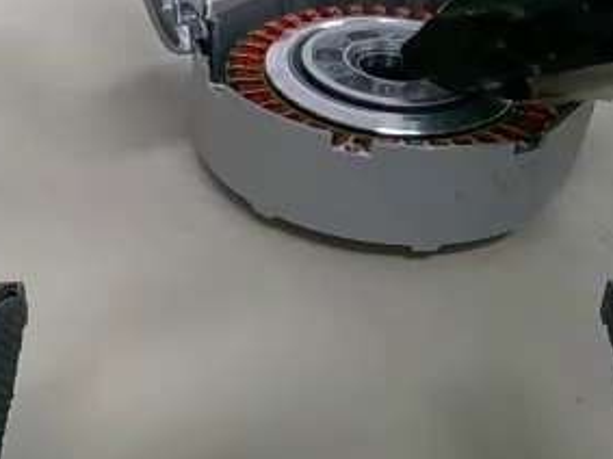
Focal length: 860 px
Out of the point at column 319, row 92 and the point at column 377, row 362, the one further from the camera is the point at column 319, row 92.
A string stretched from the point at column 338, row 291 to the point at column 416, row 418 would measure 38 mm.
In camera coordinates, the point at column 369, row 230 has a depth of 176 mm.
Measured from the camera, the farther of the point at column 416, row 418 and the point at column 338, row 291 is the point at column 338, row 291.
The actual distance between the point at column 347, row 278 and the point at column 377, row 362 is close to 26 mm.
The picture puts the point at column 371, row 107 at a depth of 186 mm.
